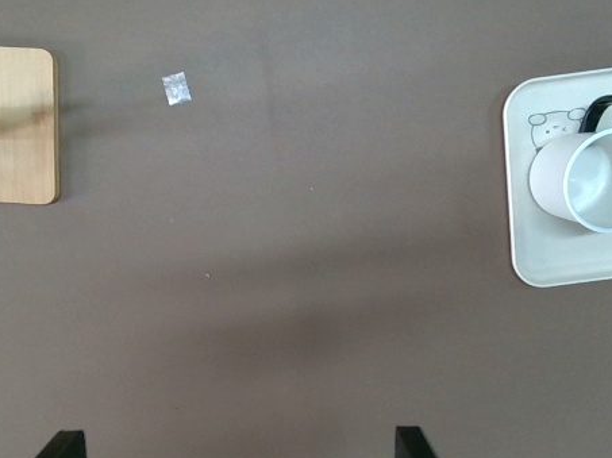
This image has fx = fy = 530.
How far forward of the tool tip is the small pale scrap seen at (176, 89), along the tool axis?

~397 mm

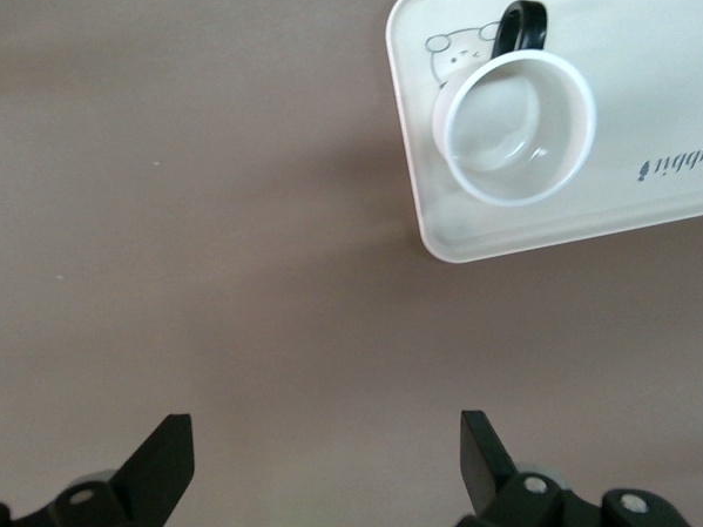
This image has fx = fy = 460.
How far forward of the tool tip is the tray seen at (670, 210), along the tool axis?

~234 mm

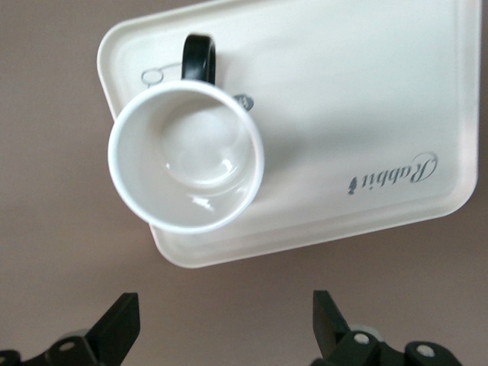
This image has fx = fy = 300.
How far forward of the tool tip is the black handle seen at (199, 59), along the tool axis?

~27 mm

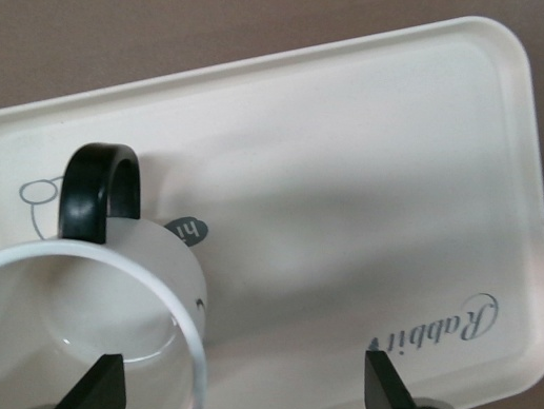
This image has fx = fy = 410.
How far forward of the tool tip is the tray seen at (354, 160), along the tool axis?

~66 mm

